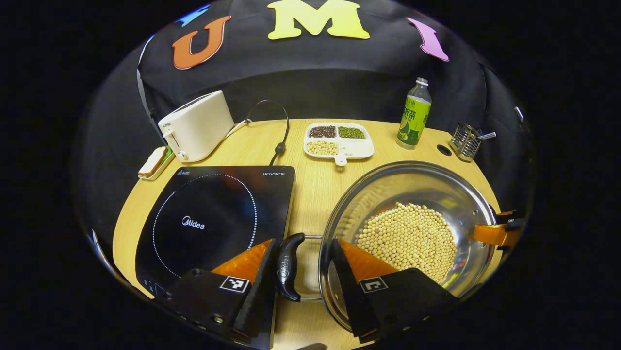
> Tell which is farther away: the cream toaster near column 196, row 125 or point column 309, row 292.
The cream toaster near column 196, row 125.
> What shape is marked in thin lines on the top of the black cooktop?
A circle
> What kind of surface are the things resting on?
A light wooden table
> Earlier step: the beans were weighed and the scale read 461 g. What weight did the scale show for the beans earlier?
The scale showed 461 g for the beans.
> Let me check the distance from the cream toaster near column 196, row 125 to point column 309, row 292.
16.1 inches.
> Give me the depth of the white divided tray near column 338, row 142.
12.4 inches.
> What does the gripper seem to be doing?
Handling a pan of beans
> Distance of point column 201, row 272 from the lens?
2.4 inches.
